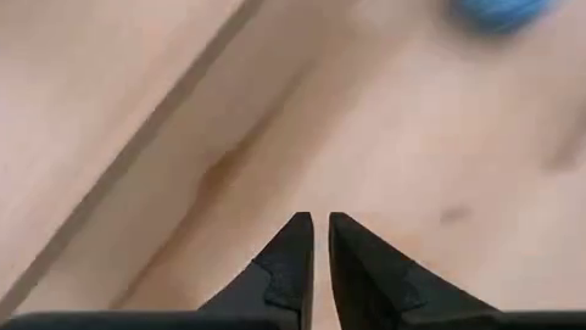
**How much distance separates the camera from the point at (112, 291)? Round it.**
Approx. 11 inches

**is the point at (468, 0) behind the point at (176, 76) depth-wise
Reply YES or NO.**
YES

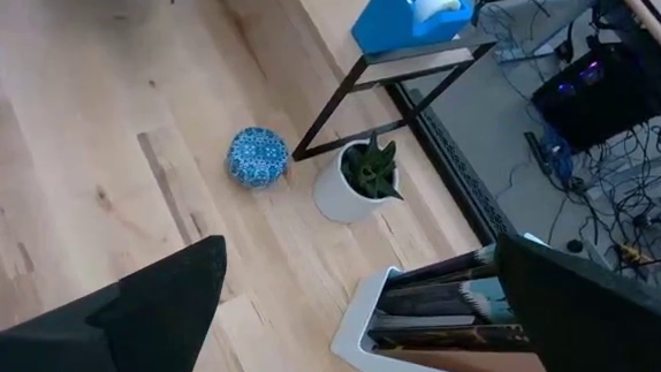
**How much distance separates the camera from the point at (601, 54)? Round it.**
Approx. 83 inches

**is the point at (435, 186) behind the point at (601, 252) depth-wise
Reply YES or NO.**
NO

